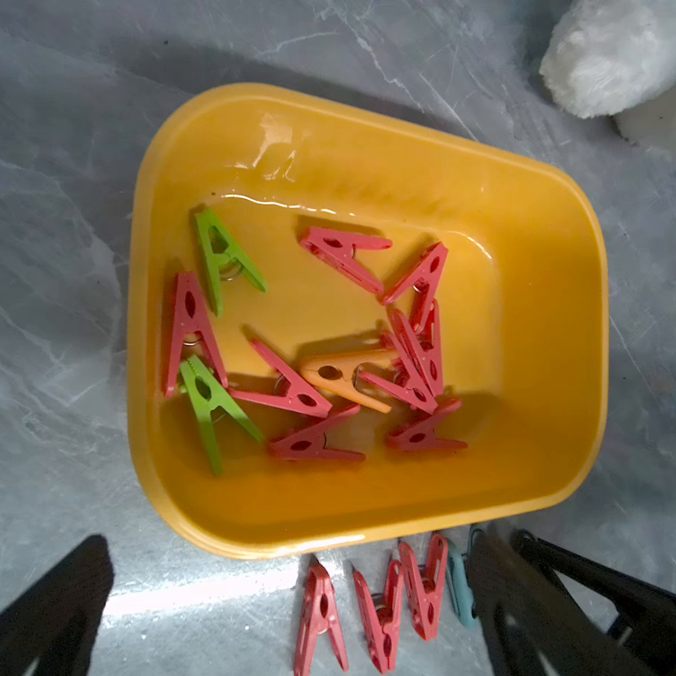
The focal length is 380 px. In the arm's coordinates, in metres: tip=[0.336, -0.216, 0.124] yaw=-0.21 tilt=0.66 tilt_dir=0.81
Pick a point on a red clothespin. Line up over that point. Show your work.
Red clothespin: at (318, 611)
Going straight down, the gripper lands at: (223, 465)
Error right in the image ≈ 0.053 m
Error up in the image ≈ -0.077 m
Image right, in the arm's axes = (cos(yaw), sin(yaw)) = (cos(-0.21), sin(-0.21)) = (0.978, -0.208)
Image up, in the arm's axes = (-sin(yaw), cos(yaw)) = (0.208, 0.978)
Move = error right × image right + error up × image up = 0.053 × (0.978, -0.208) + (-0.077) × (0.208, 0.978) = (0.036, -0.086) m
New position = tip + move = (0.336, -0.216) + (0.036, -0.086) = (0.372, -0.302) m
Distance to move = √(0.036² + (-0.086)²) = 0.093 m
Lined up before the move (within 0.02 m)? 0.093 ≥ 0.02, so no
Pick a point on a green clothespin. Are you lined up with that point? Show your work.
Green clothespin: at (216, 238)
Going straight down, the gripper lands at: (223, 465)
Error right in the image ≈ -0.004 m
Error up in the image ≈ 0.107 m
Image right, in the arm's axes = (cos(yaw), sin(yaw)) = (cos(-0.21), sin(-0.21)) = (0.978, -0.208)
Image up, in the arm's axes = (-sin(yaw), cos(yaw)) = (0.208, 0.978)
Move = error right × image right + error up × image up = -0.004 × (0.978, -0.208) + 0.107 × (0.208, 0.978) = (0.018, 0.105) m
New position = tip + move = (0.336, -0.216) + (0.018, 0.105) = (0.354, -0.111) m
Distance to move = √(0.018² + 0.105²) = 0.107 m
Lined up (within 0.02 m)? 0.107 ≥ 0.02, so no
